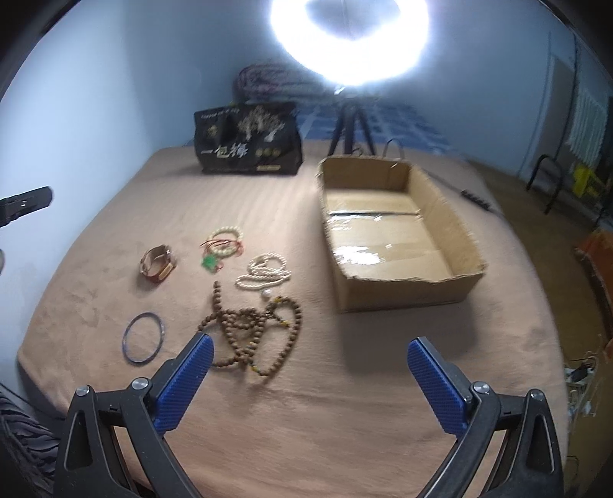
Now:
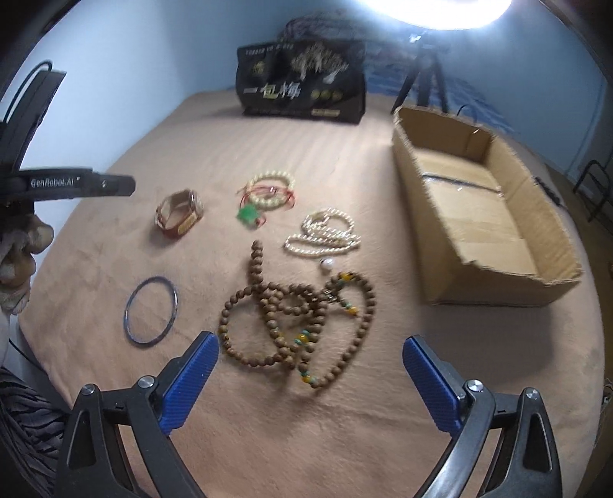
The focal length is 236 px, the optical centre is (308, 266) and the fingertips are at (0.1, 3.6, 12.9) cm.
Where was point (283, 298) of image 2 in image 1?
[237, 319]
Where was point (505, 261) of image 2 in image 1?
[413, 272]
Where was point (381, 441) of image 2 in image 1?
[316, 414]
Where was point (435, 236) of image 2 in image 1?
[334, 264]
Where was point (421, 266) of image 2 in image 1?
[335, 286]
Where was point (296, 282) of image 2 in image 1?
[245, 307]
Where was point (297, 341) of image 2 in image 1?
[249, 346]
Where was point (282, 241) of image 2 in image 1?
[235, 280]
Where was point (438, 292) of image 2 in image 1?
[343, 303]
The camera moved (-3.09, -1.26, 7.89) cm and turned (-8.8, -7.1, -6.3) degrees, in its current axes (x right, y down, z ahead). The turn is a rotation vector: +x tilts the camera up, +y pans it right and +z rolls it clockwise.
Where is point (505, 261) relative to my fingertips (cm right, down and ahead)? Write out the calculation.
Match in image 1: (413, 272)
Lens distortion: too large to triangulate
Depth by eye ≈ 17.7 cm
Right of the camera ≈ 20.0 cm
Down from the camera ≈ -0.5 cm
From the fingertips = (right, down, depth) - fingertips = (20.0, -0.5, 17.7) - (0.1, 3.6, 12.9) = (19.9, -4.1, 4.8) cm
Between the fingers? no
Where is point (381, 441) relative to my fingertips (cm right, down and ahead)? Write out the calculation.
Match in image 1: (316, 414)
Lens distortion: too large to triangulate
Depth by eye ≈ 12.2 cm
Right of the camera ≈ 4.9 cm
Down from the camera ≈ 11.9 cm
From the fingertips = (right, down, depth) - fingertips = (4.9, 11.9, 12.2) - (0.1, 3.6, 12.9) = (4.8, 8.3, -0.7) cm
Between the fingers? no
